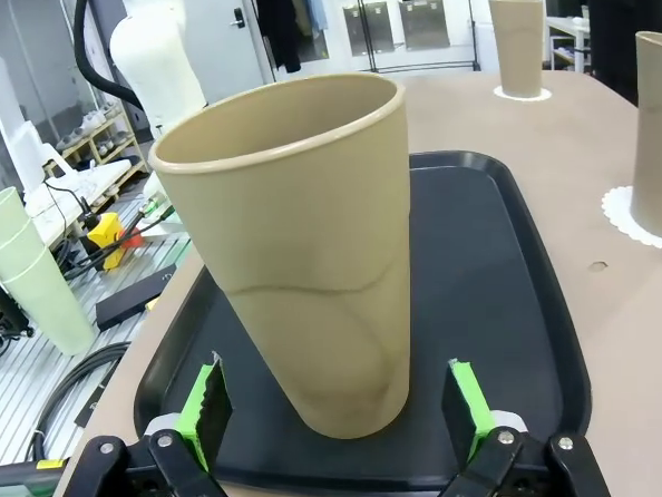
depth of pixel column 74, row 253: 671 millimeters.
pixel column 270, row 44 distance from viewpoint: 3425 millimeters.
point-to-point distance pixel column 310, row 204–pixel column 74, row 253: 751 millimeters.
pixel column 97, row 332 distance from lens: 535 millimeters.
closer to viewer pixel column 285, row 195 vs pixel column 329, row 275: Pixel column 285, row 195.
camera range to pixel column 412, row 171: 411 millimeters.
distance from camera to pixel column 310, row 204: 102 millimeters.
